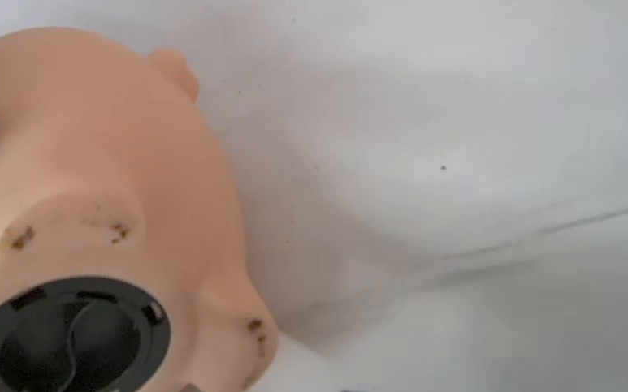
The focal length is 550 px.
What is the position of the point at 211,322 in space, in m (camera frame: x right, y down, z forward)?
(-0.024, 0.026, 0.126)

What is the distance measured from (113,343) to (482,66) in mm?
112

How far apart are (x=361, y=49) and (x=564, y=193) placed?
0.065 metres

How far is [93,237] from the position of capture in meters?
0.096

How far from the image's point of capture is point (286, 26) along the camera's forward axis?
18.7 centimetres

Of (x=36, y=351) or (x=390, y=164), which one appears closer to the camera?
(x=36, y=351)

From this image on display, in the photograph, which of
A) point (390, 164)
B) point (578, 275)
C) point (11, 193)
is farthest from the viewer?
point (390, 164)

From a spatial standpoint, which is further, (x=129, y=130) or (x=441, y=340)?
(x=441, y=340)

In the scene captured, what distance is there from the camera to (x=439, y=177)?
15.0 cm

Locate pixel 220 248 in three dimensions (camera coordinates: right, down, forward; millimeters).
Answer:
(-22, 11, 126)

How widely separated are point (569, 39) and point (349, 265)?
7.3 cm

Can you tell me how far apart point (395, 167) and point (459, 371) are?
0.156ft

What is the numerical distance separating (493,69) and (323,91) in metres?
0.047

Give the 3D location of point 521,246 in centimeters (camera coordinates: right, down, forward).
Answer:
(4.4, 0.9, 13.9)

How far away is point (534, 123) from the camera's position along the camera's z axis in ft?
0.468

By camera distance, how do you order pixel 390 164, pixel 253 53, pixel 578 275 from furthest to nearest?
pixel 253 53 → pixel 390 164 → pixel 578 275

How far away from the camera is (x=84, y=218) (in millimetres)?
92

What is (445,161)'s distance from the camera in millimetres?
150

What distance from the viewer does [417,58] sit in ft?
0.528

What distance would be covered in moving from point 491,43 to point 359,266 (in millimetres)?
64

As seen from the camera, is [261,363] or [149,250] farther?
[261,363]

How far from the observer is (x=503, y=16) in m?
0.152

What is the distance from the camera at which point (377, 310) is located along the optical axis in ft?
0.492
